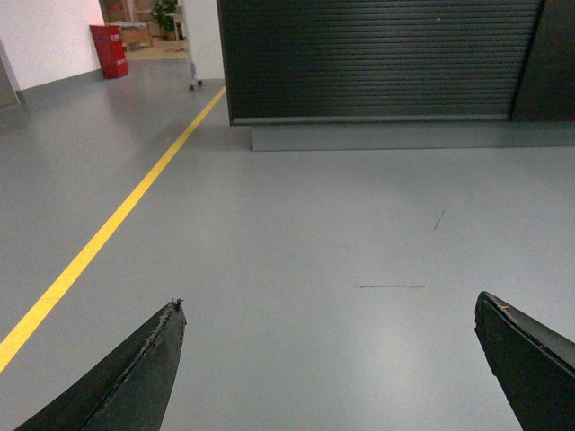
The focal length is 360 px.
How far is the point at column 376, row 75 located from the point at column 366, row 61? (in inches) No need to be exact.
Just about 3 in.
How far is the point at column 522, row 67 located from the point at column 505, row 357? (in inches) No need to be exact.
Just about 77 in.
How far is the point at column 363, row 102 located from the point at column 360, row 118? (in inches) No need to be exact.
Just about 3 in.
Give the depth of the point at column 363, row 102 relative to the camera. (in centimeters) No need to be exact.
170 cm from the camera.
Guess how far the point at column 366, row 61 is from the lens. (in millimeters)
The depth is 1610 mm.
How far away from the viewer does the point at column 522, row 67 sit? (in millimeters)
It's roughly 1622 mm from the lens.
